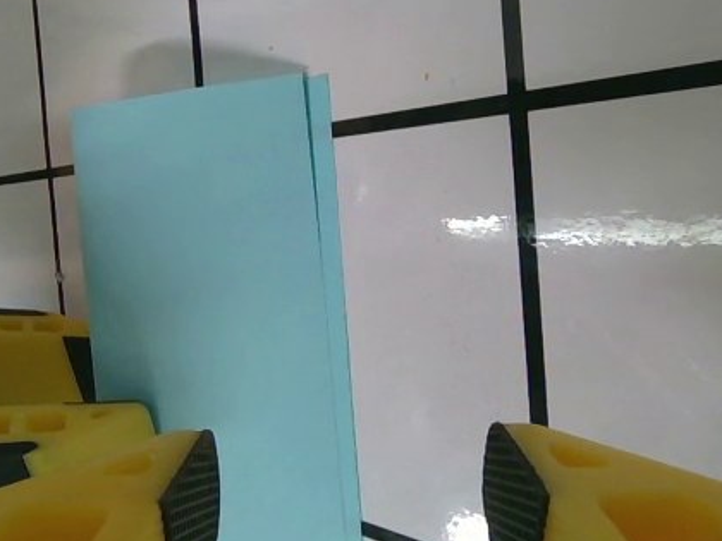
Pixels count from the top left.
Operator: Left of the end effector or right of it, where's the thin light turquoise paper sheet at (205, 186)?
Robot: From what I can see, left.
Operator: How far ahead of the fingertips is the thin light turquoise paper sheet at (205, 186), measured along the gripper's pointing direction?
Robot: About 4.0 inches along the axis.
